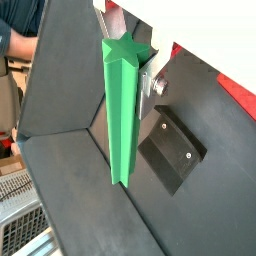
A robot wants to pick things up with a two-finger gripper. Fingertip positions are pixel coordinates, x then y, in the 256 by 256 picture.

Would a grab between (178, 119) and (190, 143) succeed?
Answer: No

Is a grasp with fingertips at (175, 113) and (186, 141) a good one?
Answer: No

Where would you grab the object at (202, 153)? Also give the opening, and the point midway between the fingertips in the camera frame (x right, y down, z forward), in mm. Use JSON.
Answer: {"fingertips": [[178, 135], [186, 122]], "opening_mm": 29, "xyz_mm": [125, 2, 340]}

